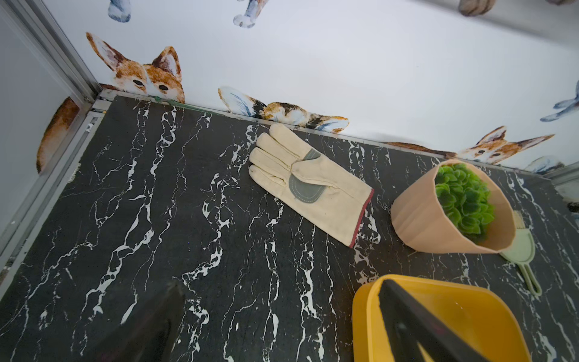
- the cream work glove long side: 24 centimetres
- required jaw opening for the cream work glove: 12 centimetres
